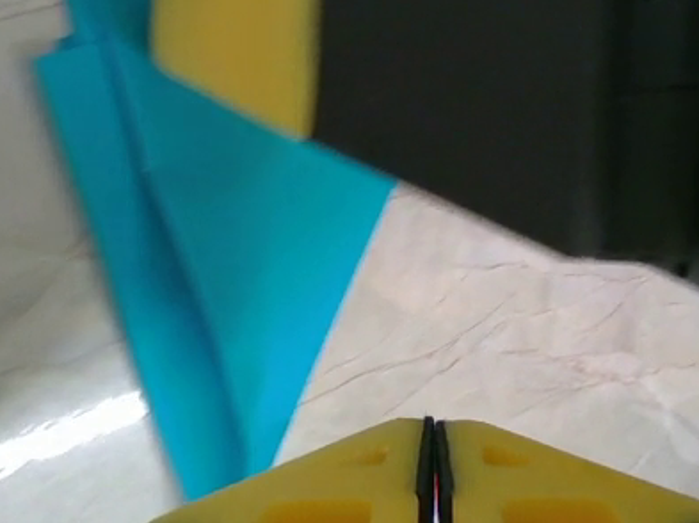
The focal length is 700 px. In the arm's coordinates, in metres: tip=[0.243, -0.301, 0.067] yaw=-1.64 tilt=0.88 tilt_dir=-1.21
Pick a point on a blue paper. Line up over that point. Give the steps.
Blue paper: at (232, 228)
Spot straight below the gripper: (233, 364)
Gap right in the image: about 0.001 m
Gap up in the image: about 0.024 m
Image right, in the arm's axes = (cos(yaw), sin(yaw)) = (cos(-1.64), sin(-1.64)) = (-0.069, -0.998)
Image up, in the arm's axes = (-sin(yaw), cos(yaw)) = (0.998, -0.069)
Move = gap right * image right + gap up * image up = 0.001 * (-0.069, -0.998) + 0.024 * (0.998, -0.069) = (0.024, -0.003) m
Goal = tip + move = (0.243, -0.301) + (0.024, -0.003) = (0.267, -0.304) m
Distance to move = sqrt(0.024^2 + (-0.003)^2) = 0.024 m
Already lined up (within 0.02 m)? 0.024 >= 0.02, so no
